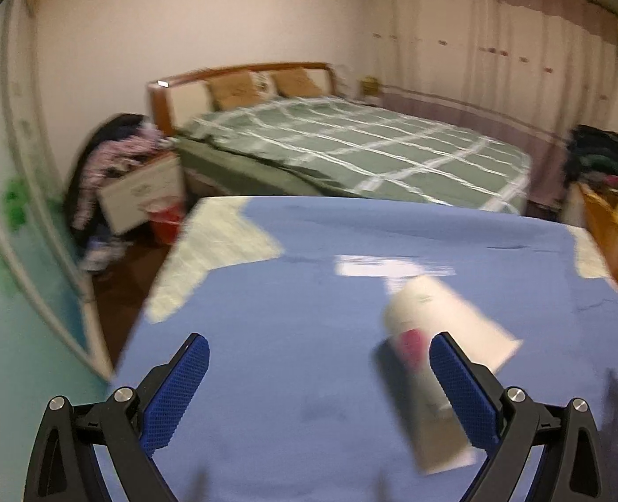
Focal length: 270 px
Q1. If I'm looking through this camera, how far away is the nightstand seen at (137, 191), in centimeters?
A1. 146.9

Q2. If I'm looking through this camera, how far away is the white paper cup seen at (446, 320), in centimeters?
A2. 13.2

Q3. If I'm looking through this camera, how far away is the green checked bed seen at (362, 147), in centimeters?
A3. 119.1

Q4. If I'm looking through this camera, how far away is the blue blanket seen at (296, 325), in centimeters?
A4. 20.5

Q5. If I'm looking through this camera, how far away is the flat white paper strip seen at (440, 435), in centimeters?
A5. 12.7

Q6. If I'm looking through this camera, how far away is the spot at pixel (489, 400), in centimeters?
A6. 5.9

